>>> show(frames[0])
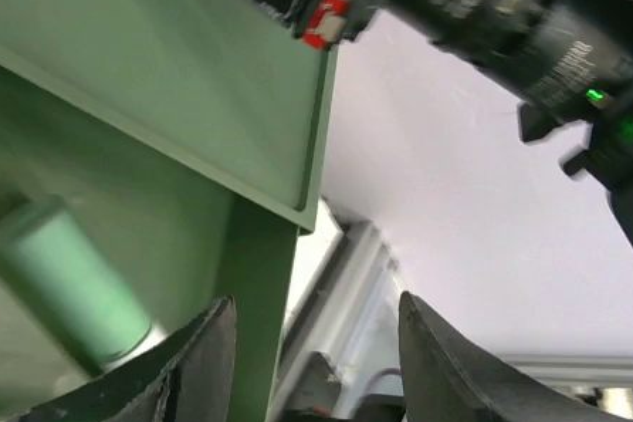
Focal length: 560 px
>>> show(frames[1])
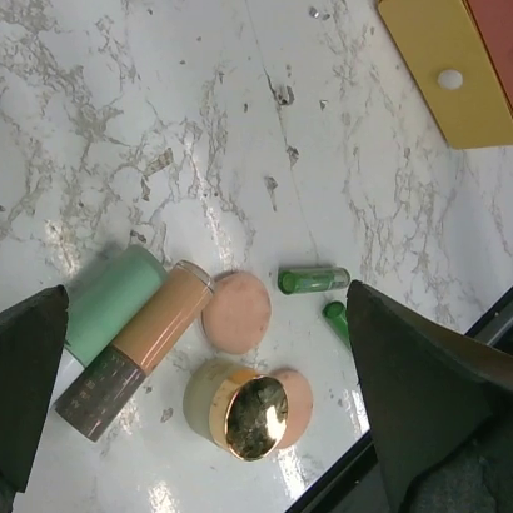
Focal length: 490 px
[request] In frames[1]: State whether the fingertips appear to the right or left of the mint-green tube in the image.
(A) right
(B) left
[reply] (A) right
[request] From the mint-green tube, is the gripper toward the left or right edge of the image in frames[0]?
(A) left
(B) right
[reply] (B) right
